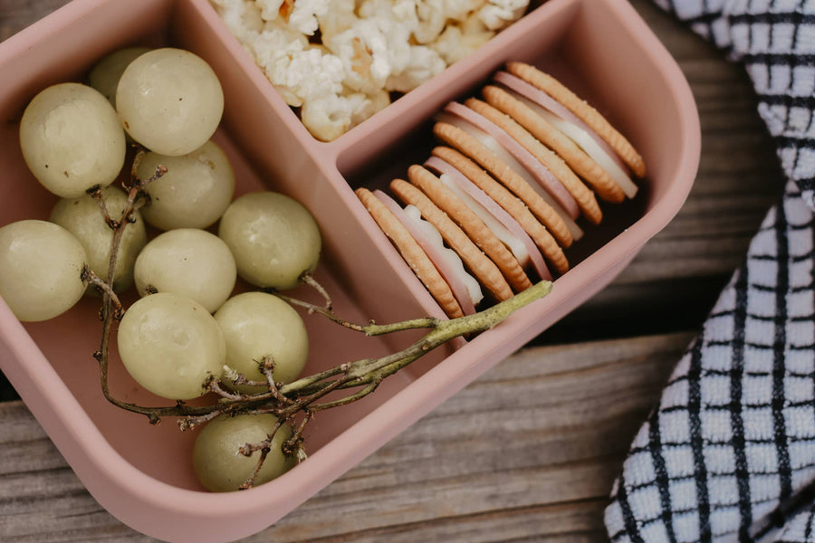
How wide does the hand have to open to take the grape stem?
[a] 0.049 m [b] 0.095 m [c] 0.183 m
Answer: a
Do you know how wide the green grape at (71, 139) is?
[a] 0.025 m [b] 0.014 m [c] 0.007 m [d] 0.047 m
Answer: a
how long is the thing, the grape stem
[a] 0.101 m [b] 0.152 m [c] 0.067 m
Answer: a
What is the length of the ham slice at (570, 128) at its widest or tallest, whichever is longer?
[a] 0.029 m [b] 0.046 m [c] 0.018 m [d] 0.012 m
Answer: b
wondering how long the cracker at (555, 143) is
[a] 0.026 m [b] 0.046 m
Answer: b
Determine whether the stack of crackers is narrower than 0.04 m.
[a] No [b] Yes
Answer: a
For this image, determine the depth of the cracker at (555, 143).
[a] 1.178 m [b] 0.153 m [c] 0.302 m [d] 0.597 m
Answer: c
